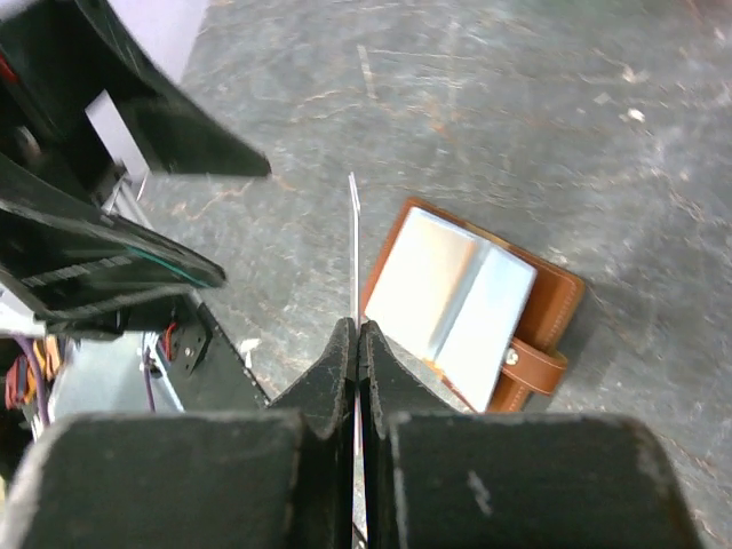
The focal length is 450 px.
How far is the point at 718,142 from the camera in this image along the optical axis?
0.754ft

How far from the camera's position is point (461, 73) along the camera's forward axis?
33.8cm

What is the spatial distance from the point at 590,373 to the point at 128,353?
0.63 meters

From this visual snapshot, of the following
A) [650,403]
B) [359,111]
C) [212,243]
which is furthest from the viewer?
[212,243]

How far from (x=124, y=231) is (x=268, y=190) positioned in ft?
1.03

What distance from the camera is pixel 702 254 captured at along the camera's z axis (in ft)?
0.75

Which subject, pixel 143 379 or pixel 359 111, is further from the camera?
pixel 143 379

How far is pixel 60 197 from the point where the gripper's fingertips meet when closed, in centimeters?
12.5

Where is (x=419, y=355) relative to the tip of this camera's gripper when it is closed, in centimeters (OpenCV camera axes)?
(4.2, 3.9, 17.5)

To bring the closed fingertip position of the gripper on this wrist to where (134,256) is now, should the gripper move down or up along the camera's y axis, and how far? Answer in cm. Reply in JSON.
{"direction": "up", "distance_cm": 2.6}

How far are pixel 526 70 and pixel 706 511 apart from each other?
0.904 ft

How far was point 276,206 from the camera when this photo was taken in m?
0.47

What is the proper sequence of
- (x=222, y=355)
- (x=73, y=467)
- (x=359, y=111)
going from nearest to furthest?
(x=73, y=467) → (x=359, y=111) → (x=222, y=355)

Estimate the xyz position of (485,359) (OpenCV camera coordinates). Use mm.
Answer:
(73, 50, 267)

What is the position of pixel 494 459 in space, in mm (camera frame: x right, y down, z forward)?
(9, 13, 32)

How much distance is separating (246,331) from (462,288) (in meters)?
0.27

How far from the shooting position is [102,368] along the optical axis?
0.72 m

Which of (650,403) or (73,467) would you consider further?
(650,403)

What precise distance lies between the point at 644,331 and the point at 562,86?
0.527ft

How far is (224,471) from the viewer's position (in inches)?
1.23

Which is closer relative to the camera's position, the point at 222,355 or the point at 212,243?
the point at 222,355

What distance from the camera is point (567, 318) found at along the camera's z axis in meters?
0.25

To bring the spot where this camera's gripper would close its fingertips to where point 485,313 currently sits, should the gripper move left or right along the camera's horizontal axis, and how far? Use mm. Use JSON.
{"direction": "right", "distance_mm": 78}

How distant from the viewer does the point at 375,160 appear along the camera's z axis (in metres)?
0.39

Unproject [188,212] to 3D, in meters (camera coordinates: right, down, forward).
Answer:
(-0.235, -0.086, 0.597)

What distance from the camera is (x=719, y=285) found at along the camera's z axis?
0.733 feet

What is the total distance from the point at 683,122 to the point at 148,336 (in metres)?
0.63
